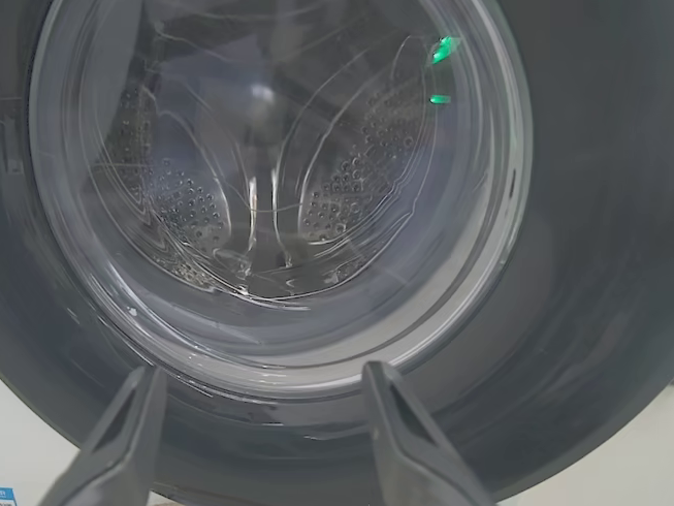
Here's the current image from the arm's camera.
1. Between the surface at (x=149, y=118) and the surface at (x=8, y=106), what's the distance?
9.4 cm
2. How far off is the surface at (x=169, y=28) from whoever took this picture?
34.4 cm
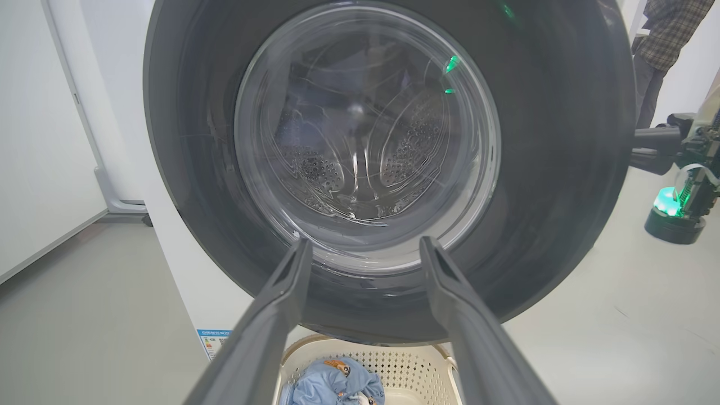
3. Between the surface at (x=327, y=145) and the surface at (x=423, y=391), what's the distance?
47.6 cm
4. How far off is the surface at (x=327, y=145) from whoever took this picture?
38.7 cm
